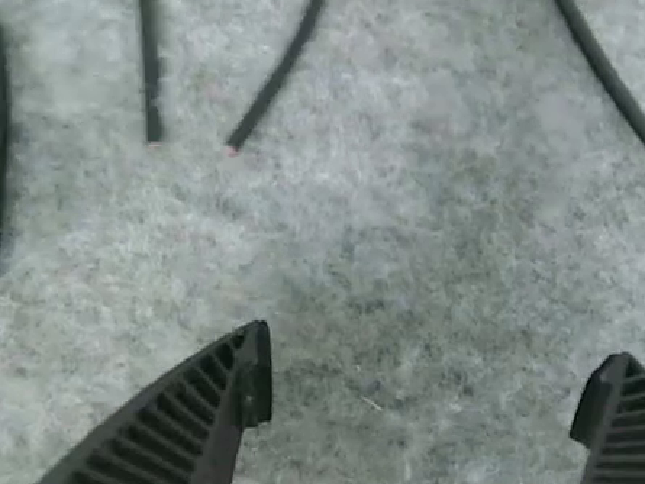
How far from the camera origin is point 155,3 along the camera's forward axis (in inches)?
6.20

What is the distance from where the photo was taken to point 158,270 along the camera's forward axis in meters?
0.15

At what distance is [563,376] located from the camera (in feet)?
0.51

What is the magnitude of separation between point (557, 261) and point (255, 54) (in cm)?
9.0

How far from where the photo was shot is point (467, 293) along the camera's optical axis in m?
0.16

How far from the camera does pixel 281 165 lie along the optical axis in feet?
0.51

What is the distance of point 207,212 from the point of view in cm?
15.1

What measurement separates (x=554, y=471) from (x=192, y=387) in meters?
0.09

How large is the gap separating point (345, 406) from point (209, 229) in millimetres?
51

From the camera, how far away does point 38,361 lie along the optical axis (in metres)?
0.14

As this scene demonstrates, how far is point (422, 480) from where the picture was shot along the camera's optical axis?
0.487 feet

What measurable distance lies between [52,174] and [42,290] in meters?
0.03

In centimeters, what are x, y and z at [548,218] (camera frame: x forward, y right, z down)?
(16.2, 5.6, -0.6)

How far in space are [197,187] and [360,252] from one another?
4.1 centimetres

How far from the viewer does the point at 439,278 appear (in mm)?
156

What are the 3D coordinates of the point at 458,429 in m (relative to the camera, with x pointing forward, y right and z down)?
(0.151, 0.031, 0.043)

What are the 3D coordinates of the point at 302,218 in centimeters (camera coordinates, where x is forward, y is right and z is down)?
(15.4, -0.5, -0.6)

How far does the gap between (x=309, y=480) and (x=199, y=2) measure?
0.378 feet
